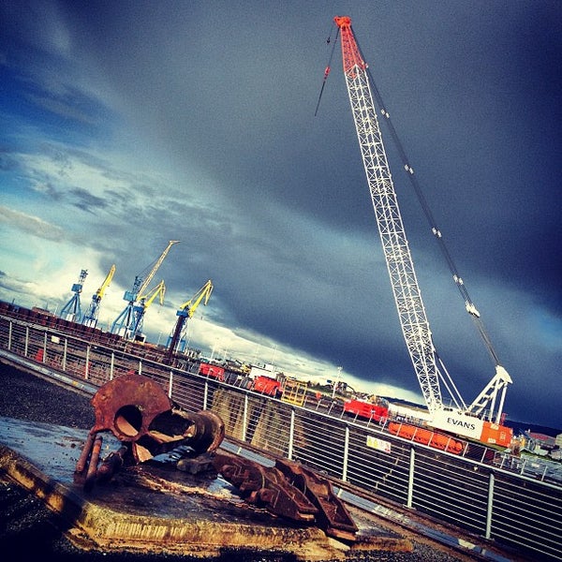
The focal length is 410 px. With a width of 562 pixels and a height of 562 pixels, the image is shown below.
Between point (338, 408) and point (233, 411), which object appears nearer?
point (233, 411)

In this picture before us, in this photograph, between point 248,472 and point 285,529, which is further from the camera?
point 248,472

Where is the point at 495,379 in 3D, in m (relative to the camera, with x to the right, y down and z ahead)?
(25.93, 11.97, 49.69)

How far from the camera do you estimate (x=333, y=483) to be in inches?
356

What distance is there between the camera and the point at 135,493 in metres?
4.37

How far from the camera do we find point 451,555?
6.52 metres

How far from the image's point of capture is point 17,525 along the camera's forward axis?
3383mm

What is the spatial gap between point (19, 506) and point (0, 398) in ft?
20.6

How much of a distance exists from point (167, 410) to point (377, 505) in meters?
5.52

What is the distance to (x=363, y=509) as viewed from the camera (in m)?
7.43

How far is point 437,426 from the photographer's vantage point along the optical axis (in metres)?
44.3

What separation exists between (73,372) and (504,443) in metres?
39.9

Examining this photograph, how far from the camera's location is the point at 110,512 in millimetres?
3648

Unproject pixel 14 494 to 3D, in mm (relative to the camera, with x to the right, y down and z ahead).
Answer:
(-2587, 2069, 3982)

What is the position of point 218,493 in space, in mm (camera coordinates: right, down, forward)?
(-803, 2734, 5285)

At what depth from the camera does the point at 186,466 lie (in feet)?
18.9

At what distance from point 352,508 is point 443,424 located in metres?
41.4

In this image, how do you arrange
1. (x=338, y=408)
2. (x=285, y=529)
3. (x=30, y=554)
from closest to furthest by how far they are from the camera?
(x=30, y=554)
(x=285, y=529)
(x=338, y=408)

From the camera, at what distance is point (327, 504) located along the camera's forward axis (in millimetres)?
5250

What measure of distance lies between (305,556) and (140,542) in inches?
71.2

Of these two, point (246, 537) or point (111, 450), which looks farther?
point (111, 450)

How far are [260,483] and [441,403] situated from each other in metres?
46.9

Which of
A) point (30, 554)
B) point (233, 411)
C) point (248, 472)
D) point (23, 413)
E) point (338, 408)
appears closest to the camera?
point (30, 554)
